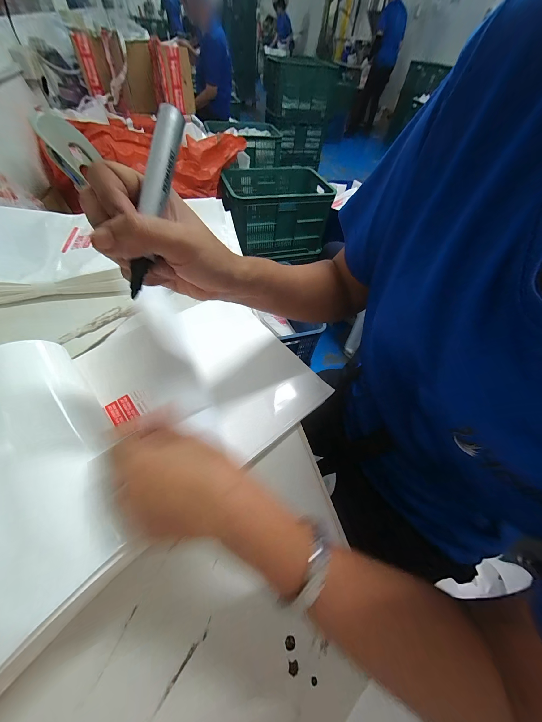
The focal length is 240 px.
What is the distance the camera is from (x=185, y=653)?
0.20m

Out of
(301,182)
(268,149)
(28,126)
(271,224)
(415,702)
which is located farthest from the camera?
(268,149)

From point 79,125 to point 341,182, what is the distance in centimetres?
140.0

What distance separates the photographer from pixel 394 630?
148 millimetres

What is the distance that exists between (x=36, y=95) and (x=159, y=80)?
0.51 m

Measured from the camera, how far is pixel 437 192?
0.17 meters

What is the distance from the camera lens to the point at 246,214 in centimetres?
108.4

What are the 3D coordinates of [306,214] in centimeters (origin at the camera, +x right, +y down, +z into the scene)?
(17.8, -73.6, 119.8)

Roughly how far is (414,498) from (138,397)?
0.40m

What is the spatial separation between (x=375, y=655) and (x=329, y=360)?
4.099 feet

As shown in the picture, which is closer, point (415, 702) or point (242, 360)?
point (415, 702)

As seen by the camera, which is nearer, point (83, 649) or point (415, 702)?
point (415, 702)

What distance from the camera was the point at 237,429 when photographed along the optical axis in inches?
11.59

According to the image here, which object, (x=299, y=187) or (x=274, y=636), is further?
(x=299, y=187)

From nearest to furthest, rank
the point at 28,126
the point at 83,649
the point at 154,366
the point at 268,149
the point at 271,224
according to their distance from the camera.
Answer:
the point at 83,649 → the point at 154,366 → the point at 28,126 → the point at 271,224 → the point at 268,149

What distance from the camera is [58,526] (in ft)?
0.57

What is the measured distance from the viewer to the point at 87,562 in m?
0.16

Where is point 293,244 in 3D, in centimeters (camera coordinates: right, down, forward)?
(12.4, -63.4, 129.4)

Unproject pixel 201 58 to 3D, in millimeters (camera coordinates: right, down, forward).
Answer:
(-476, -2075, 1629)

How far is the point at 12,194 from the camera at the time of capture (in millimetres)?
505

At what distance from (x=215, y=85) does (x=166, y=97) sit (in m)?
1.02

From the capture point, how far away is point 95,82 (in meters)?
1.03

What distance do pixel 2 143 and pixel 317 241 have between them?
1247mm
